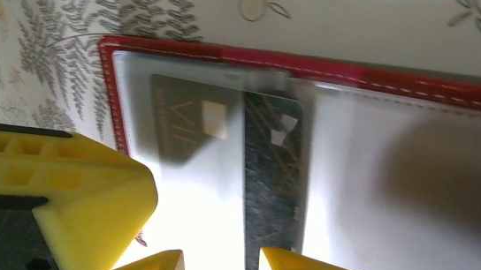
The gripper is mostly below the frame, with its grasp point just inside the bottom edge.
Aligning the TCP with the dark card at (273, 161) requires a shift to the right.
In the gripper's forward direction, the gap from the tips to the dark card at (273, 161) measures 2 centimeters.
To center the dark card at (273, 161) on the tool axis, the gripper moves 2 centimeters to the right and 2 centimeters up.
